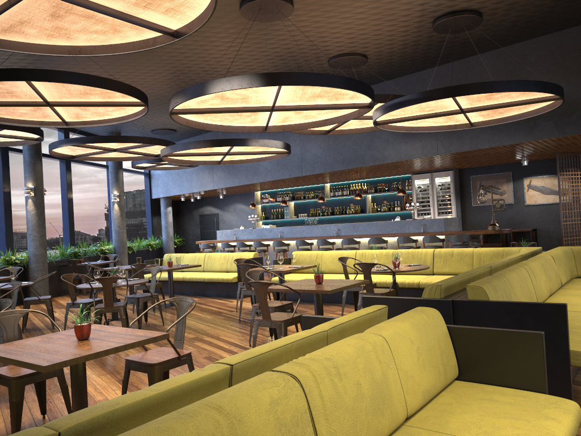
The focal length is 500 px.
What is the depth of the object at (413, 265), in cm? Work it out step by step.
Edges: (405, 265), (422, 264)
True size ≈ 25.5 cm
Size in the image = √((422 − 405)² + (265 − 264)²) = 17 px
Depth = focal length × true size ÷ size in the image = 500 × 25.5 ÷ 17 = 750.0 cm
